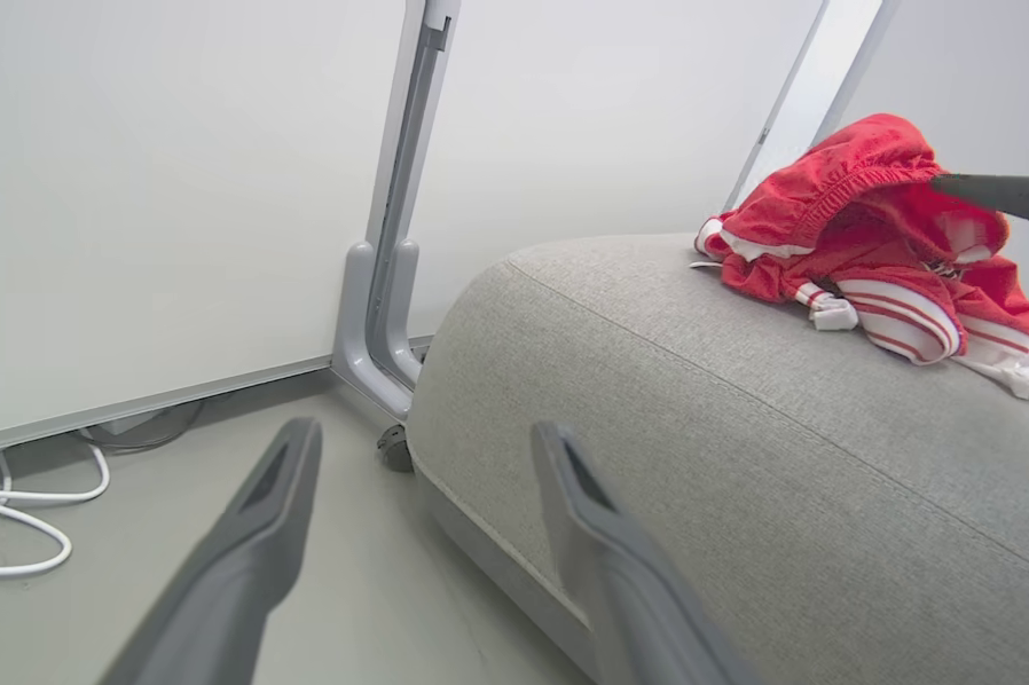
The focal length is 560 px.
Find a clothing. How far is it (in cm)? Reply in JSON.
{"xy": [858, 218], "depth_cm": 39.3}
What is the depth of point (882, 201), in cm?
36.4
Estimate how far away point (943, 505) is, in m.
0.29
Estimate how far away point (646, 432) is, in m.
0.38
